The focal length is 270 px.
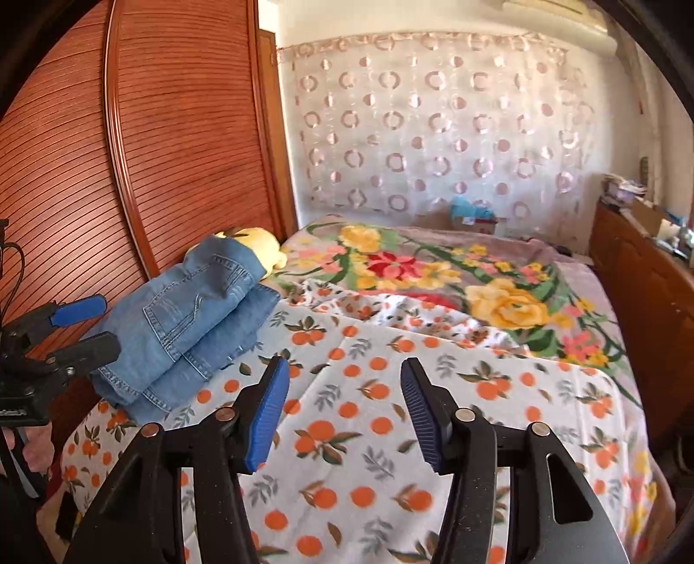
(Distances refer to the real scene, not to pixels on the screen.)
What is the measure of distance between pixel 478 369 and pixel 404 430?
131 millimetres

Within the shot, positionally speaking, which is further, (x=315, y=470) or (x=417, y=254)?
(x=417, y=254)

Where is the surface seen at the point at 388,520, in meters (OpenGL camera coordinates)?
(0.038, -0.212, -0.181)

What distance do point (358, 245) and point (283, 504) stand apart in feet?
3.410

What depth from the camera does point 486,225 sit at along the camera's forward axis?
153.9 cm

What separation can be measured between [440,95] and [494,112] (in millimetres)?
385

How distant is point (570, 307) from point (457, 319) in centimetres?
50.4

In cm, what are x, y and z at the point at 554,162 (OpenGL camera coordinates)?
(142.3, 90.9, -123.7)

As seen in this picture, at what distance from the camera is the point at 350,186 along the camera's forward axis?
6.347 ft

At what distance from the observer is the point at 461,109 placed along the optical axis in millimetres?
1336

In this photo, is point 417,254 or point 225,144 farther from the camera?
point 417,254

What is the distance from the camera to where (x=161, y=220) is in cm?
61.5

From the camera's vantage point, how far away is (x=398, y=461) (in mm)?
233

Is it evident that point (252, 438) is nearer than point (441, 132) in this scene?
Yes

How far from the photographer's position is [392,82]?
1.361m

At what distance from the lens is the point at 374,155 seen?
173.3 centimetres

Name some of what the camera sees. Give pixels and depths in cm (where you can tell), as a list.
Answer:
- floral blanket [477,282]: 88.7 cm
- jeans [191,321]
- wooden slatted wardrobe [130,152]
- orange-print sheet [369,391]: 31.1 cm

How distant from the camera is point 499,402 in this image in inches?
10.43
